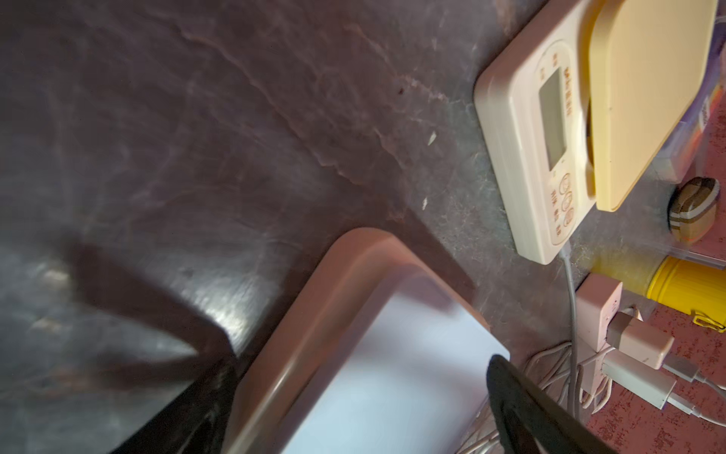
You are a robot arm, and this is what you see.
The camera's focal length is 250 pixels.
Operator: Which one's further back, the surface at (317, 29) or the surface at (573, 94)?
Robot: The surface at (573, 94)
Operator: How much distance separates the camera from the surface at (531, 77)?
Robot: About 113 mm
Operator: Can you tell how far the surface at (327, 38) is from the camera?
Robot: About 84 mm
Operator: I'd like to know the distance between the surface at (571, 150) and the surface at (573, 94).
Robot: About 32 mm
Operator: how far away is the surface at (556, 134) from the camera in this shot
Robot: About 137 mm
Operator: Does the gap between the lens and the surface at (571, 150) exceed 300 mm?
Robot: No
Operator: Estimate the distance between the camera and the surface at (280, 335).
Robot: About 99 mm
Operator: Say how far the surface at (556, 134) is from the surface at (531, 77).
Robot: About 42 mm
